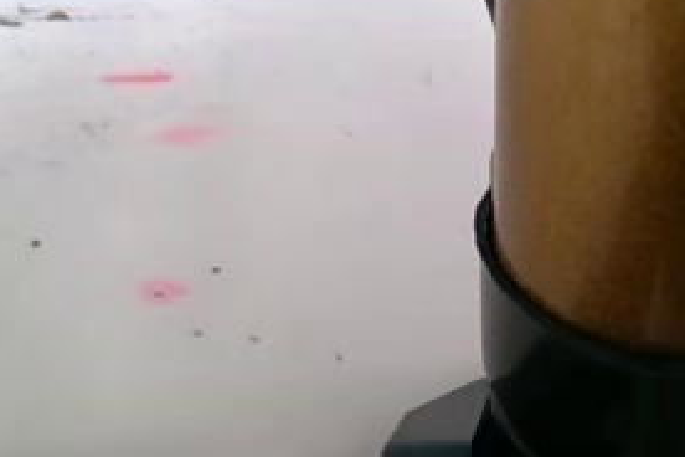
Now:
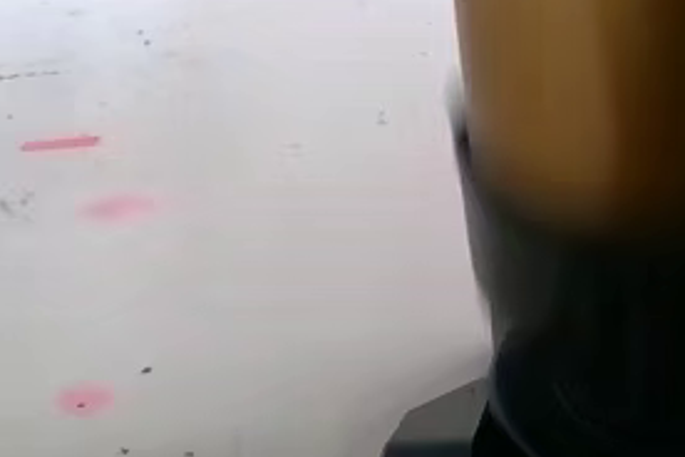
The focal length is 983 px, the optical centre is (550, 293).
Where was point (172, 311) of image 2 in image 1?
[237, 220]
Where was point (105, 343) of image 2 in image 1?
[179, 242]
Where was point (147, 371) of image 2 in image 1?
[216, 265]
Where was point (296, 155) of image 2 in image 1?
[345, 99]
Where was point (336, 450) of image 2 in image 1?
[378, 337]
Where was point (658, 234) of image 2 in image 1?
moved
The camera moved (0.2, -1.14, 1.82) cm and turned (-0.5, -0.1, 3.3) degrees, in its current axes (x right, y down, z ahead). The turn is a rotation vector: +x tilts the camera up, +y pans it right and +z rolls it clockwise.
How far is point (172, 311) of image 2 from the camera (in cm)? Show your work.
Match in image 1: (237, 220)
Lens distortion: small
Without the rotation = (237, 220) rotated by (0.5, 0.1, -3.3) degrees = (235, 230)
Shift in y = 230 - 311 = -81 px
Pixels from centre = 230 - 293 = -63 px
Depth = (focal length · move down - pixels from centre · move ahead) / shift = (983 · (-1.14) - (-63) · 1.82) / (-81) = (-1120.62 - (-114.66)) / (-81) = -1005.96 / (-81) = 12.4 cm
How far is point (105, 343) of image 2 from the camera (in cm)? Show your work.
Match in image 1: (179, 242)
Lens distortion: small
Without the rotation = (179, 242) rotated by (0.5, 0.1, -3.3) degrees = (178, 255)
Shift in y = 255 - 343 = -88 px
Pixels from centre = 255 - 293 = -38 px
Depth = (focal length · move down - pixels from centre · move ahead) / shift = (983 · (-1.14) - (-38) · 1.82) / (-88) = (-1120.62 - (-69.16)) / (-88) = -1051.46 / (-88) = 11.9 cm
